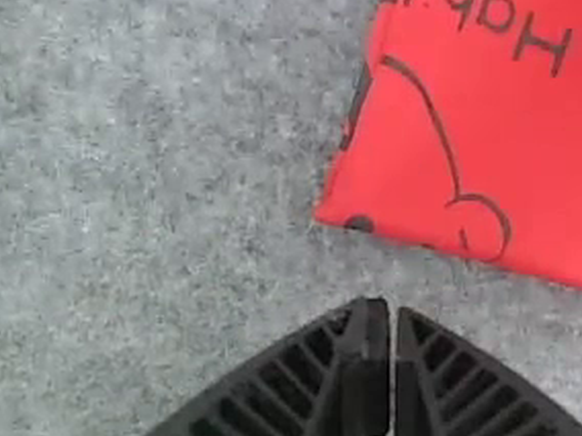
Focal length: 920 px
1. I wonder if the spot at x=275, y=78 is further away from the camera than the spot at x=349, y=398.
Yep.
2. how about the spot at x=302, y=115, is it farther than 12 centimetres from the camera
Yep.
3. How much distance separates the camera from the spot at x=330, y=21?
Along the camera's viewing axis, the spot at x=330, y=21 is 29.5 centimetres out.
